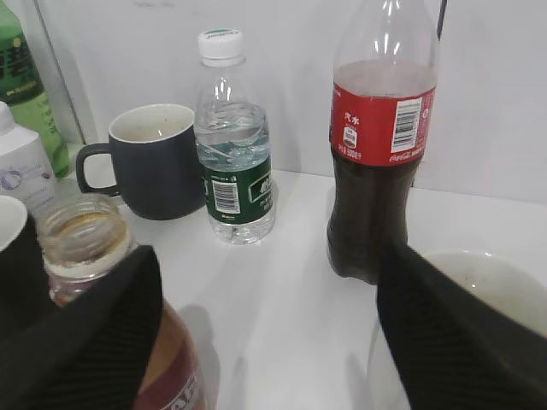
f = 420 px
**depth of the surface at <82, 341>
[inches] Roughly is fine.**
3 in

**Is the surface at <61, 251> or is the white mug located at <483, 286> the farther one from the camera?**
the white mug located at <483, 286>

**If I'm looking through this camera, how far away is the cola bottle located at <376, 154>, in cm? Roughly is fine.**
25 cm

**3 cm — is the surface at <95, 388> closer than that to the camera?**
no

